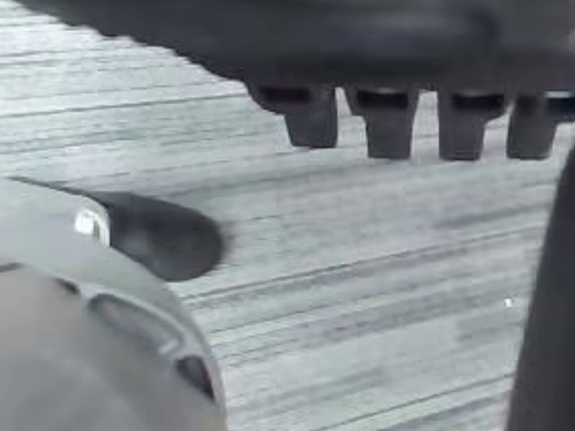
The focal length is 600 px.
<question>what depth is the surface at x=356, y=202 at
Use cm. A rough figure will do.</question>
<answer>Approx. 60 cm.</answer>
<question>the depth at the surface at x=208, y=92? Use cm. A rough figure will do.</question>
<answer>Approx. 59 cm.</answer>
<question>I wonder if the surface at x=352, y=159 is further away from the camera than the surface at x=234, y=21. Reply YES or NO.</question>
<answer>YES.</answer>
